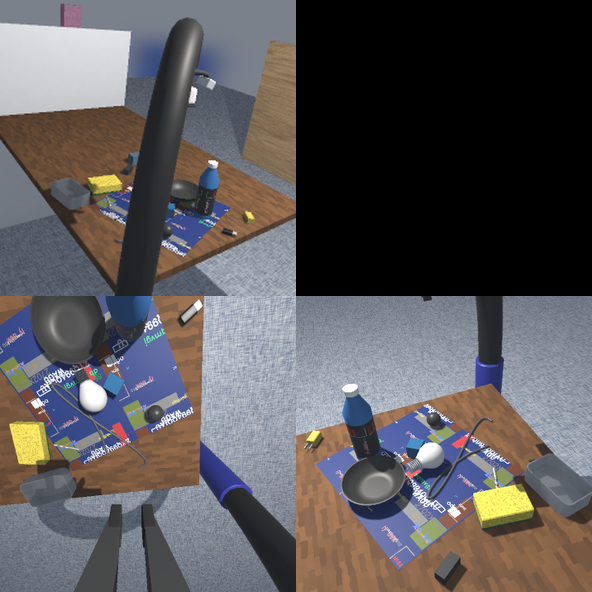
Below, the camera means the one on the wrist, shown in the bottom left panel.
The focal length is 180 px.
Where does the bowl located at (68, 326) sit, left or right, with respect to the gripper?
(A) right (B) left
(B)
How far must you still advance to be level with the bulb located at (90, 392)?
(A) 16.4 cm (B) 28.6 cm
(B)
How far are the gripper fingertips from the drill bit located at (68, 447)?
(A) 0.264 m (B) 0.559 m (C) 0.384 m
(C)
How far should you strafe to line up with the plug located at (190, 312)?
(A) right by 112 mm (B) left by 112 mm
(A)
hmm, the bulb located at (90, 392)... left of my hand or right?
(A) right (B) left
(B)
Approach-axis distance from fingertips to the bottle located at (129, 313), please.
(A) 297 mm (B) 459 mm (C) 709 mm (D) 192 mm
(D)
